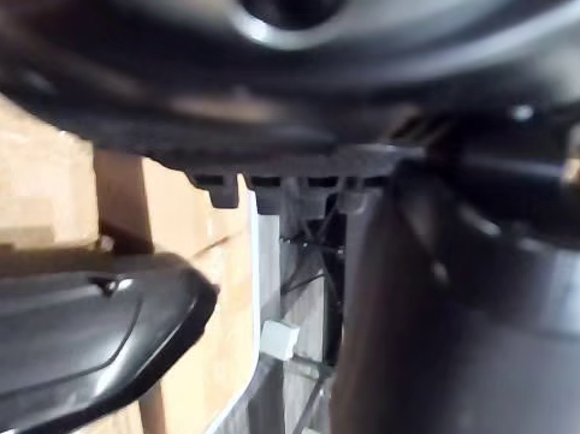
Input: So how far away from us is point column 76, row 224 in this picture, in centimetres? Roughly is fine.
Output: 29
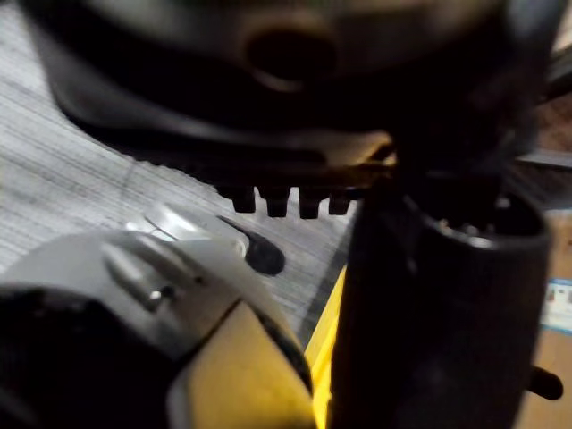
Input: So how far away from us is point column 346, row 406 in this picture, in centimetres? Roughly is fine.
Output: 7
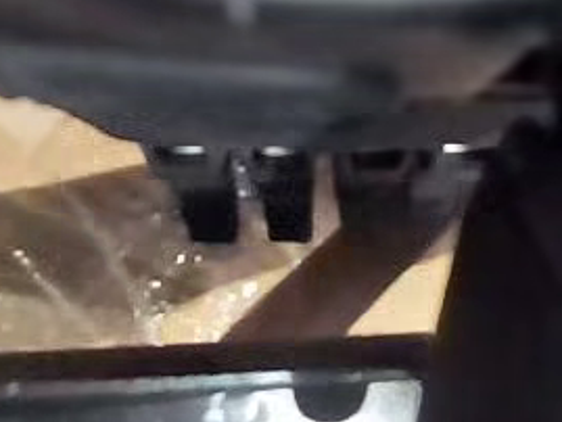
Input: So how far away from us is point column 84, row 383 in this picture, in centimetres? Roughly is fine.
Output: 13
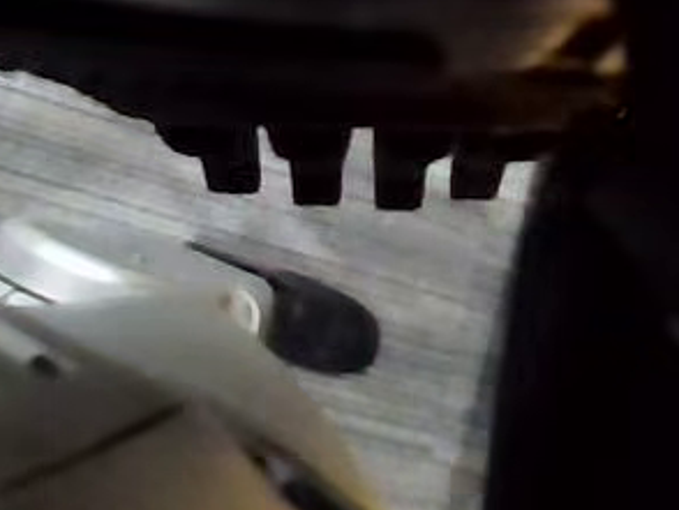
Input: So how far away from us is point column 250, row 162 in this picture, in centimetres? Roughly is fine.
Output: 13
